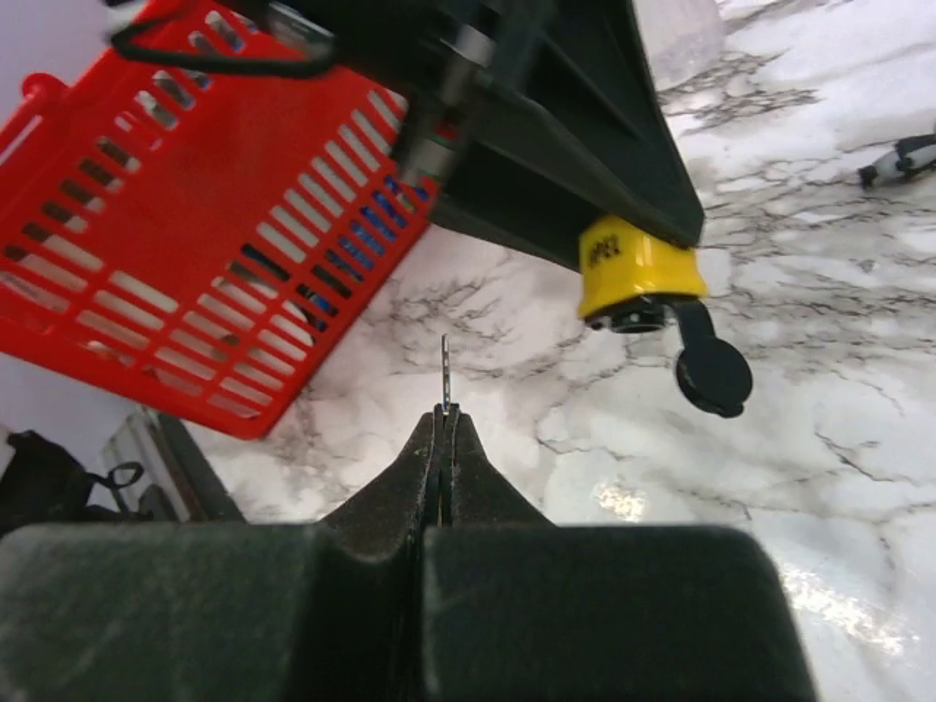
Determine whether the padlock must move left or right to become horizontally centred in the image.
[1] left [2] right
[1] left
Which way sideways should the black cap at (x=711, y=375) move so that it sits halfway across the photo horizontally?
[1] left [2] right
[1] left
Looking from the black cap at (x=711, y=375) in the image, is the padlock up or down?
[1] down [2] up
[2] up
